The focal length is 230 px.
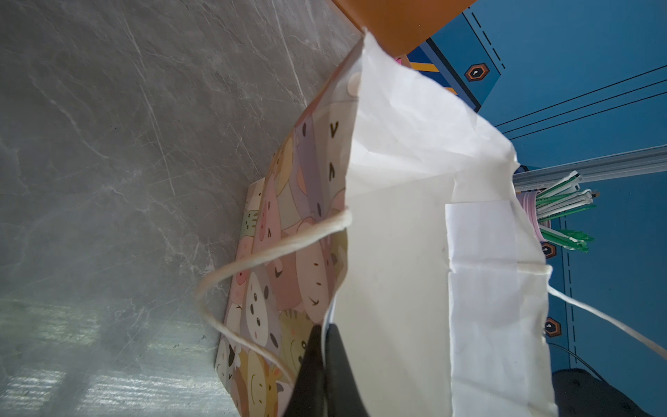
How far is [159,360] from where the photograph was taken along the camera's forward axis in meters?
0.241

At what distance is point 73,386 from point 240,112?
308 millimetres

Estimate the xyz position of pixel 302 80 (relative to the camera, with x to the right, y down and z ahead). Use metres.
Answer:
(-0.037, -0.189, 0.383)

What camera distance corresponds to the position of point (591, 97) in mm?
507

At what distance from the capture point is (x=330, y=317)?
8.8cm

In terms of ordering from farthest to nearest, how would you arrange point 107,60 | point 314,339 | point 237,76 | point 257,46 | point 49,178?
point 257,46 → point 237,76 → point 107,60 → point 49,178 → point 314,339

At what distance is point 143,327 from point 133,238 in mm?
85

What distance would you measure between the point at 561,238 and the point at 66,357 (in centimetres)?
75.0

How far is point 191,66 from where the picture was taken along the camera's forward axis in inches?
11.41

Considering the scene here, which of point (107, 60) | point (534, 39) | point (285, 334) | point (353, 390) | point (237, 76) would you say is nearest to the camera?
point (353, 390)

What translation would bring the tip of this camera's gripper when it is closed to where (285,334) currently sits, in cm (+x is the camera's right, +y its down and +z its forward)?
(-2.2, 1.8, 3.8)

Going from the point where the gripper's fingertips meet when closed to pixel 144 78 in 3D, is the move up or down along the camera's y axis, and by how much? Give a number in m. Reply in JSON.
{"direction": "up", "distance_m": 0.182}

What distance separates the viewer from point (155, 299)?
9.63 inches

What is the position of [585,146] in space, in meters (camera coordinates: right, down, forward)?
(0.690, -0.142, 0.618)

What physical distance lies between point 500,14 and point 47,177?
673 millimetres

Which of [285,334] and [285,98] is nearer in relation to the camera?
[285,334]

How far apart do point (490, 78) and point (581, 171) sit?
0.426 metres

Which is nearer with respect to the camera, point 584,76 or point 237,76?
point 237,76

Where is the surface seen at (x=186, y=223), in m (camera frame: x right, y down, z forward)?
(-0.159, 0.021, 0.268)

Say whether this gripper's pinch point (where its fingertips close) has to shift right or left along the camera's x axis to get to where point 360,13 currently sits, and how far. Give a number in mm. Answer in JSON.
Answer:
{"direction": "right", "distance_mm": 75}

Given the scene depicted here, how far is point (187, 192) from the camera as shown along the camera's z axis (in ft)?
0.894

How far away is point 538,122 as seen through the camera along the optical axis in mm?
593

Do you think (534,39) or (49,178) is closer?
(49,178)

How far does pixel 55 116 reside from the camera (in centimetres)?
21.9

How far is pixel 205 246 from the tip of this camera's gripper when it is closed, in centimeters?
23.0

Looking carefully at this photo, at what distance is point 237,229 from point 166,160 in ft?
0.348

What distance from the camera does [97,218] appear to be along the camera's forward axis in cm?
22.7
